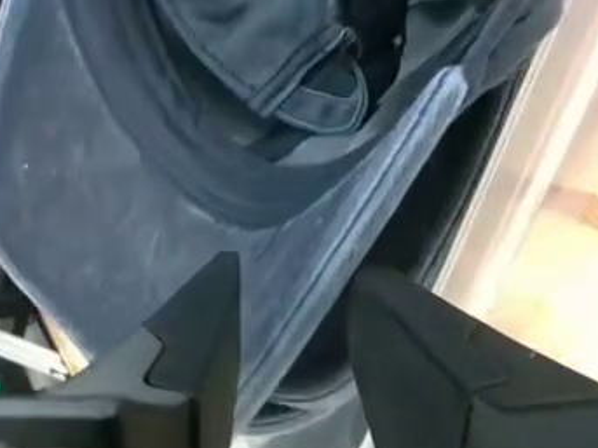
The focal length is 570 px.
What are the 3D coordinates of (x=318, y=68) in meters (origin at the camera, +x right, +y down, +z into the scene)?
(0.007, -0.056, 0.203)

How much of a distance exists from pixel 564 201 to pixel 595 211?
1.3 cm

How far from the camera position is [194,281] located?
89mm

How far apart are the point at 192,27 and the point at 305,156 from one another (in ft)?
0.194

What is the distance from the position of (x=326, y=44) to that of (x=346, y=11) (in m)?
0.013

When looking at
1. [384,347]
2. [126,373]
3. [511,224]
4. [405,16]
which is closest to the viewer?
[126,373]

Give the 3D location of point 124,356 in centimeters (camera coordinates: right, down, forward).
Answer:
(-2.0, 1.5, 6.6)

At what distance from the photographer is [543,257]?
10.50 inches

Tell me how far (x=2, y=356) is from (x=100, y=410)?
687mm

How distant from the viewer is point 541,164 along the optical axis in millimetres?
146

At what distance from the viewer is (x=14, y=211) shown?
184 millimetres

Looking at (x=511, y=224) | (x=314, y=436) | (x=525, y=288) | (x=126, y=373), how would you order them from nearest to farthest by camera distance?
(x=126, y=373) → (x=511, y=224) → (x=314, y=436) → (x=525, y=288)

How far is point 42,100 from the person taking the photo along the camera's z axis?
0.179 m

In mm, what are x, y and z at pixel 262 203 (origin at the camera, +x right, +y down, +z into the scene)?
(-13, -7, 188)

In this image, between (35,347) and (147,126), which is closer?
(147,126)

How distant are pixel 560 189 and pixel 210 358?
0.230 metres

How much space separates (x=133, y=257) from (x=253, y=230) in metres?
0.043

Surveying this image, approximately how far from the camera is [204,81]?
0.649 feet

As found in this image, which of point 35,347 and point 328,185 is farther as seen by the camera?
point 35,347

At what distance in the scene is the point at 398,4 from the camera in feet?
0.655

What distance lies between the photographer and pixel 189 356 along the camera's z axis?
0.066 metres

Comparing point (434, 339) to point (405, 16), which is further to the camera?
point (405, 16)

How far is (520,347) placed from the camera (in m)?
0.073
